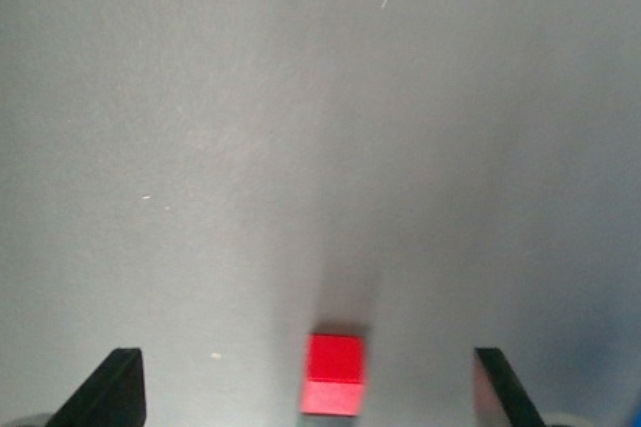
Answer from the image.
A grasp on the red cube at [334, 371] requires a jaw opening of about 1.4 inches.
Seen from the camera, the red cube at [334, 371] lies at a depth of 13.4 inches.
